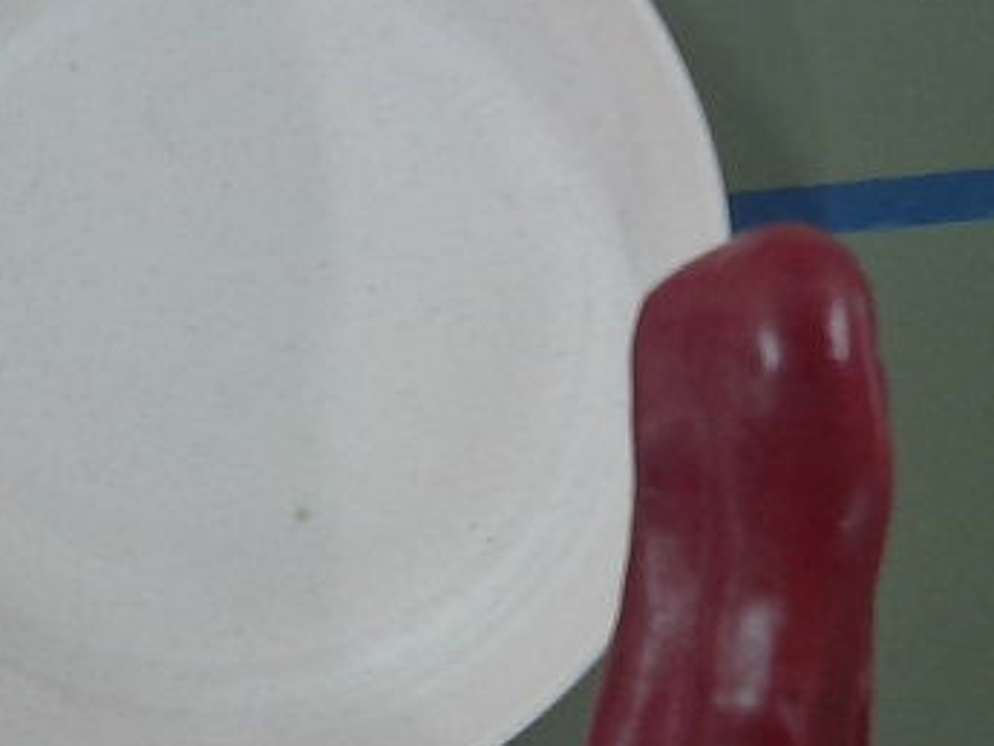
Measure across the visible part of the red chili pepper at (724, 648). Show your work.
True span ≈ 2.5 cm
Edge pixels: (613, 641), (869, 658)
Span in pixels = √((869 − 613)² + (658 − 641)²) = 257 px
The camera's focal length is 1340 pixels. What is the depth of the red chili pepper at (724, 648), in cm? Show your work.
Depth = focal length × true span ÷ span in pixels = 1340 × 2.5 ÷ 257 = 13.0 cm
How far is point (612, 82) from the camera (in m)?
0.247
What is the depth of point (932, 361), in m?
0.266
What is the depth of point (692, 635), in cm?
12.8
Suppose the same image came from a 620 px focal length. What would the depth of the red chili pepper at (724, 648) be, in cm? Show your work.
Depth = focal length × true span ÷ span in pixels = 620 × 2.5 ÷ 257 = 6.0 cm
